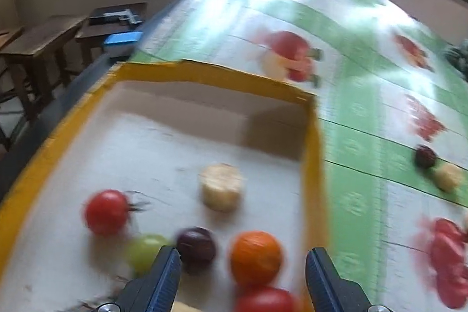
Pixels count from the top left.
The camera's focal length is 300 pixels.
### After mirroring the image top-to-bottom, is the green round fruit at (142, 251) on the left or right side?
Left.

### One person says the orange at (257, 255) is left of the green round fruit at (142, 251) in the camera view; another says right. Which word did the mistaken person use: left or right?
Left.

